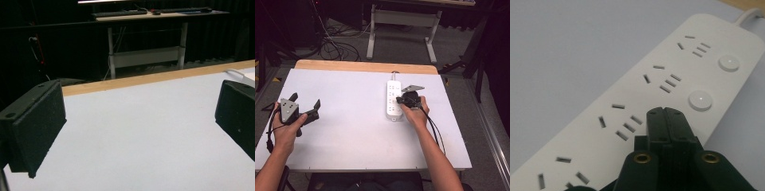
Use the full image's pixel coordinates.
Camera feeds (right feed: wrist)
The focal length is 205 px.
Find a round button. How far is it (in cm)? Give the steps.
Location: (699, 99)
Endpoints: (689, 101), (711, 101)
Size in the image = 711 − 689 = 22 px
Physical size ≈ 1.4 cm
Depth = focal length × physical size / size in the image = 205 × 1.4 / 22 = 13.0 cm
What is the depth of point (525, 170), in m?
0.101
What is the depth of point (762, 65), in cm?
19.3
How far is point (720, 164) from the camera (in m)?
0.067
